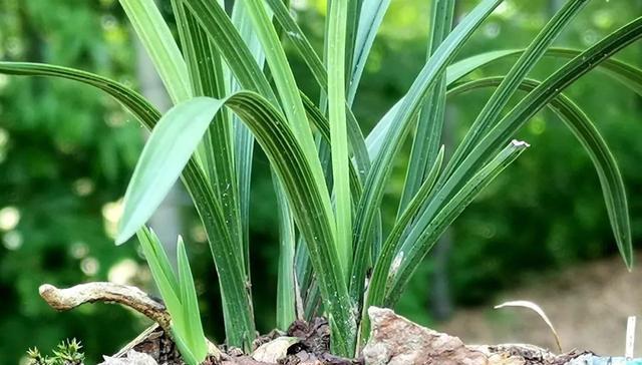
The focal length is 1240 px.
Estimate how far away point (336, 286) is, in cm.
51.7
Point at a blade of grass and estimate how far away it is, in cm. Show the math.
Location: (284, 165)
Edge pixels: (172, 109), (352, 312)
Apparent span = sqrt((352 - 172)^2 + (312 - 109)^2) = 271 px
Real span: about 10.4 cm
Depth = focal length * real span / apparent span = 1240 * 10.4 / 271 = 47.6 cm
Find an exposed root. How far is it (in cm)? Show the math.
Location: (125, 300)
Edge pixels: (45, 284), (220, 352)
Apparent span = sqrt((220 - 45)^2 + (352 - 284)^2) = 188 px
Real span: about 8.0 cm
Depth = focal length * real span / apparent span = 1240 * 8.0 / 188 = 52.8 cm
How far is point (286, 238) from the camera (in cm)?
58.9
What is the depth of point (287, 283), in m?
0.572
